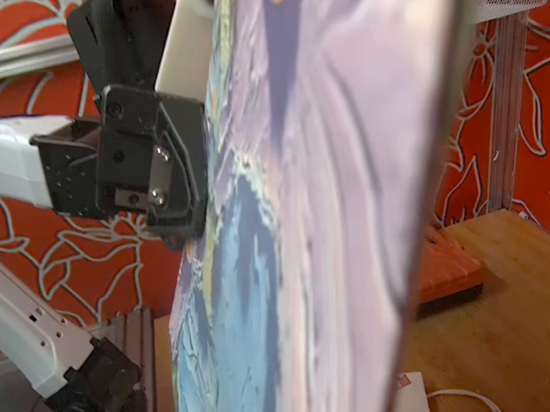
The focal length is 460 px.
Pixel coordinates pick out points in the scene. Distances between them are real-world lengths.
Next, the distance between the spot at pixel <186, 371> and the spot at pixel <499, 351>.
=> The distance is about 48.1 cm.
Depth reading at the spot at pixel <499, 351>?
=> Roughly 52.2 cm.
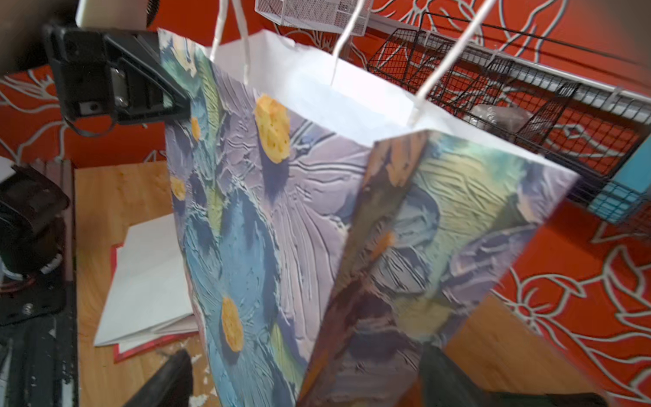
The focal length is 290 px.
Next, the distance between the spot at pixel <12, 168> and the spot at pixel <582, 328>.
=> The distance is about 97.7 cm.
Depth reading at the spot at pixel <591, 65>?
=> Roughly 51.7 cm.
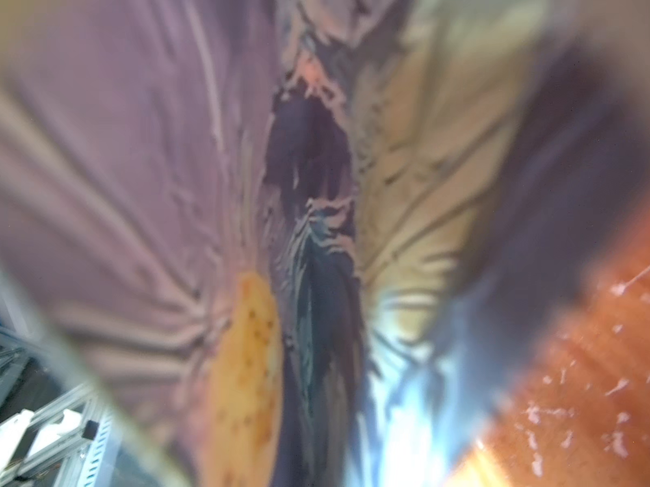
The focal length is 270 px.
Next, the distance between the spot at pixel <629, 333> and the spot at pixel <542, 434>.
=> The distance is about 12.8 cm.
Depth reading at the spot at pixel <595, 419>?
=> Roughly 25.9 cm.
